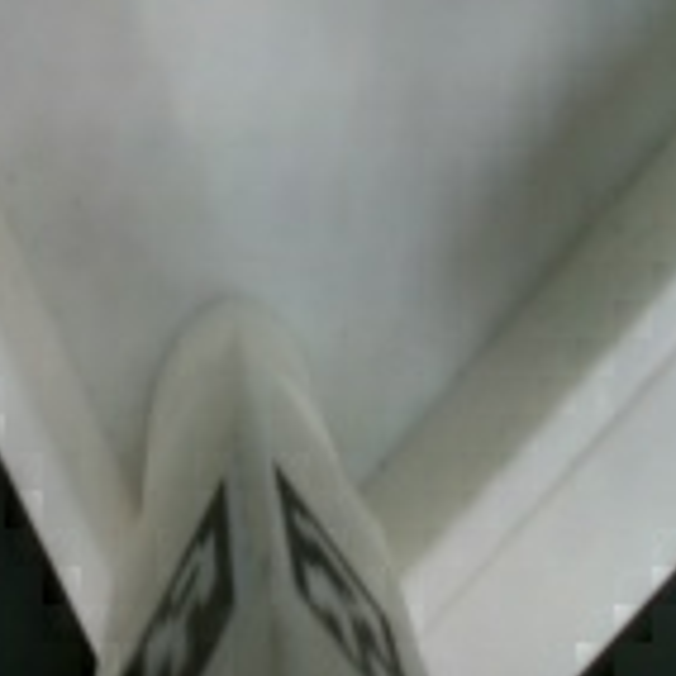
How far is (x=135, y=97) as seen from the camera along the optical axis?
0.13 metres

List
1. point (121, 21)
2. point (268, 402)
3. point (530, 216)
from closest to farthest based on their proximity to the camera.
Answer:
1. point (268, 402)
2. point (121, 21)
3. point (530, 216)

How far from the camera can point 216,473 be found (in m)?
0.09

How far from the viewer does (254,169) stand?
0.453ft

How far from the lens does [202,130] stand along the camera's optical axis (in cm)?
13.5

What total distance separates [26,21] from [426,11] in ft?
0.23

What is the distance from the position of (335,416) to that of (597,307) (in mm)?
49

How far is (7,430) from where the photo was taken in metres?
0.11

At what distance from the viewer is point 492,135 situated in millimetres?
146

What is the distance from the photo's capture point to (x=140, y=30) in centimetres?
13.0

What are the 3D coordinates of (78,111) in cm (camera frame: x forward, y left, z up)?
(13.0, 4.6, 2.2)

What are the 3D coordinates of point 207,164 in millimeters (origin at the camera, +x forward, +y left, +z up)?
(136, 24, 18)

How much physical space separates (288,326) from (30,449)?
0.167 ft

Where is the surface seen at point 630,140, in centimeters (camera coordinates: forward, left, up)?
(15.1, -5.6, 2.1)

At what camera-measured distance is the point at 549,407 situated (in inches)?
5.15

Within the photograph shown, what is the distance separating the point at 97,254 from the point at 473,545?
7.3 cm

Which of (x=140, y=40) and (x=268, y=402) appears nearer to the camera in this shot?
(x=268, y=402)

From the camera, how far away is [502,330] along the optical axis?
15.2 cm

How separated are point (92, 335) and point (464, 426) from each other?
70 mm

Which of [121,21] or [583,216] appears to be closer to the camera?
[121,21]

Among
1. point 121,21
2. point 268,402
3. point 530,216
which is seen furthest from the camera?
point 530,216

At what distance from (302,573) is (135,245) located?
0.232ft
